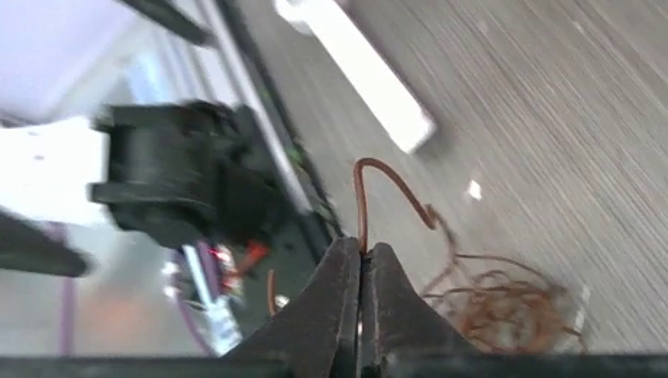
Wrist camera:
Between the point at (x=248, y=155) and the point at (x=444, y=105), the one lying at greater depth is the point at (x=248, y=155).
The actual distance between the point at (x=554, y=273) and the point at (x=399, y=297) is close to 11.7 inches.
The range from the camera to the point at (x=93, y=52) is 28.5 inches.
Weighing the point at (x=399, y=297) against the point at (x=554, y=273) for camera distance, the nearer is the point at (x=399, y=297).
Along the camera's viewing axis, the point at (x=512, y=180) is 15.8 inches out.
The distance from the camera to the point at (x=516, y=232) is 15.4 inches.
